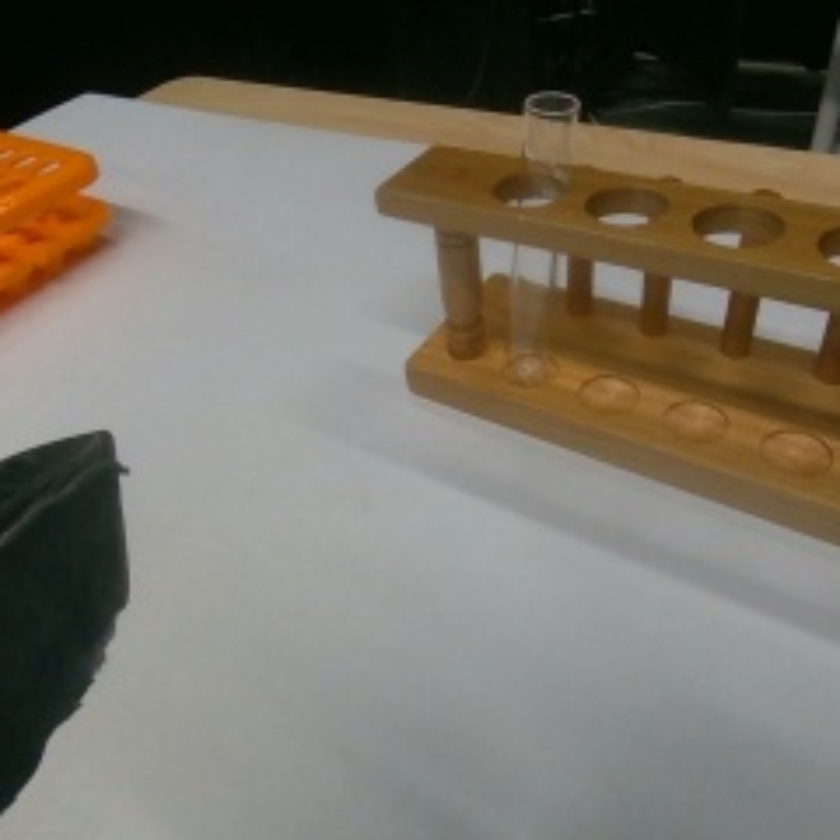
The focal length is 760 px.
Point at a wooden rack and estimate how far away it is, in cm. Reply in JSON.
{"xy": [764, 421], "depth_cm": 23.8}
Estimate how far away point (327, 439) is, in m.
0.281
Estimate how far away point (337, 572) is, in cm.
23.7
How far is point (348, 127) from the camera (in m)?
0.542
